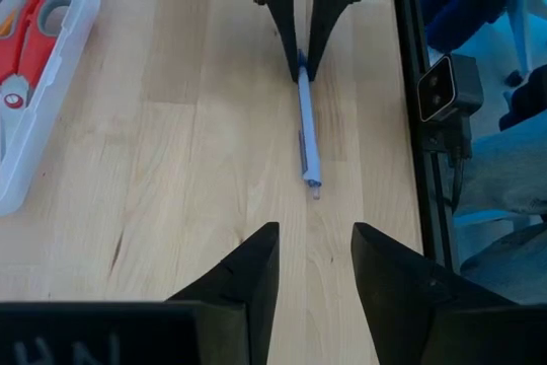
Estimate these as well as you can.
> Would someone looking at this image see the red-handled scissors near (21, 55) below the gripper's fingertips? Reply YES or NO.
NO
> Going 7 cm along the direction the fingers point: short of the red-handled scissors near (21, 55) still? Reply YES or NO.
YES
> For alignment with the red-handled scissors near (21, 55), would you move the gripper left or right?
left
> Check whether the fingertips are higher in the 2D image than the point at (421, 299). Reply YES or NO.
YES
